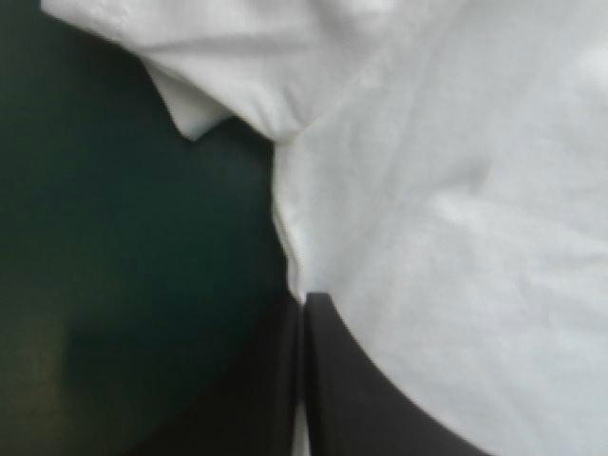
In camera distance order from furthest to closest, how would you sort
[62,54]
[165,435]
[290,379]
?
[62,54], [290,379], [165,435]

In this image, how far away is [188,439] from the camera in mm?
61

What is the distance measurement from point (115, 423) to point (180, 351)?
2.3cm

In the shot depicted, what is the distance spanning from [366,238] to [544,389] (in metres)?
0.070

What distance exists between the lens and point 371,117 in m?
0.134

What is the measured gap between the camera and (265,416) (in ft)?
0.220

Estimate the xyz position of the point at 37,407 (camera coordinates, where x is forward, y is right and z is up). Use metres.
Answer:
(0.115, -0.064, -0.049)

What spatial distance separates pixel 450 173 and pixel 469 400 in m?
0.066

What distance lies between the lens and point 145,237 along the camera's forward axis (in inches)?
4.70

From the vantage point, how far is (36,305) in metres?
0.116

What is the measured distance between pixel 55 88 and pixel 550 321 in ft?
0.496

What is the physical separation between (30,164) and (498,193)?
5.06 inches

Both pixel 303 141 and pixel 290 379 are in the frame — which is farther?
pixel 303 141

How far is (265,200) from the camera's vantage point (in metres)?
0.125

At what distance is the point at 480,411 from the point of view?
13.7 cm

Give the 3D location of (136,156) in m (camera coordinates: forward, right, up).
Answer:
(0.120, -0.041, 0.012)

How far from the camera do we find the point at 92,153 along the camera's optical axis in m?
0.118

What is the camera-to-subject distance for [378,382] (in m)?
0.078

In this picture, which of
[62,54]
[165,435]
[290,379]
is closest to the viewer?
[165,435]

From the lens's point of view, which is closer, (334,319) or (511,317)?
(334,319)

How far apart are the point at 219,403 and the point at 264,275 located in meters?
0.055

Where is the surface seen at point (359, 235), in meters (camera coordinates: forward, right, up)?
(0.134, 0.017, -0.009)

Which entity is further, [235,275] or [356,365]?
[235,275]
